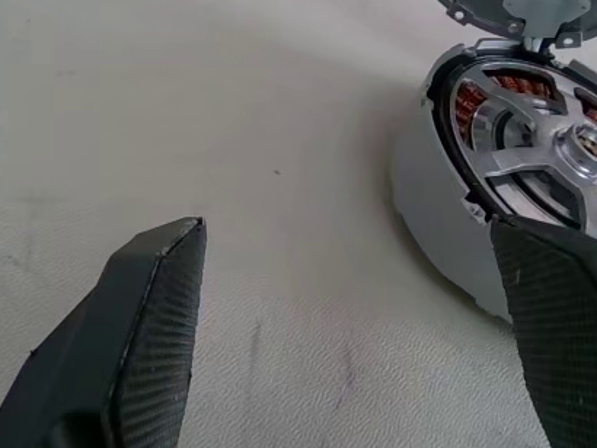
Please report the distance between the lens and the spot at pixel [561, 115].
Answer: 169mm, roughly.
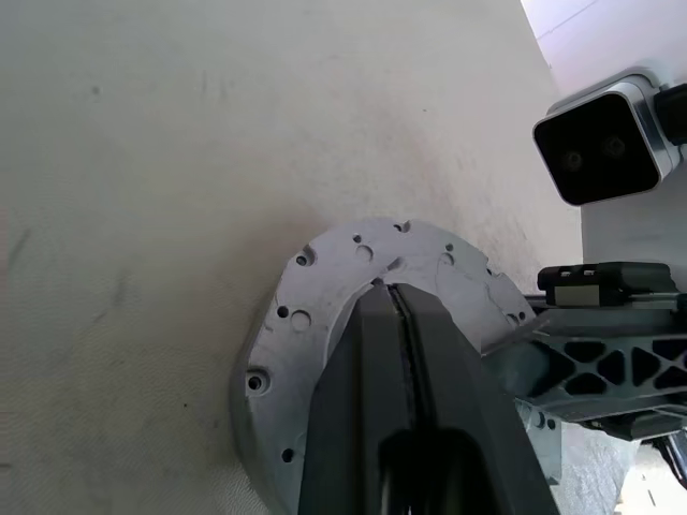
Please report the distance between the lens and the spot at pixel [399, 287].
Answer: 98mm, roughly.
